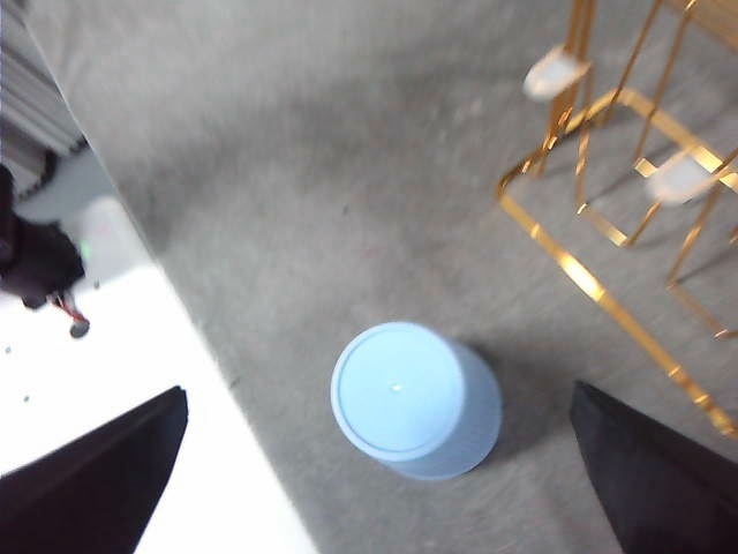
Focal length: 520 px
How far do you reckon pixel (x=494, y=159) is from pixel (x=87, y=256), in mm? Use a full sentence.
The real-world distance between pixel (x=494, y=159) and pixel (x=87, y=256) is approximately 369 millimeters.
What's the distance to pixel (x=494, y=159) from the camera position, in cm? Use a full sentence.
Pixel (x=494, y=159) appears at a camera distance of 40.1 centimeters.
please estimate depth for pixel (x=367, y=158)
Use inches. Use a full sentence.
In this image, the depth of pixel (x=367, y=158) is roughly 17.0 inches.
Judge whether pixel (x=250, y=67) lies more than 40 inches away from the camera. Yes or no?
No
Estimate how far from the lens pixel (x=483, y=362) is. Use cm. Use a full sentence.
From where the picture was taken, pixel (x=483, y=362) is about 32.1 centimeters away.
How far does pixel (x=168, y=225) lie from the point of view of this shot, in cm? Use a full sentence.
The distance between the lens and pixel (x=168, y=225) is 46.3 centimeters.
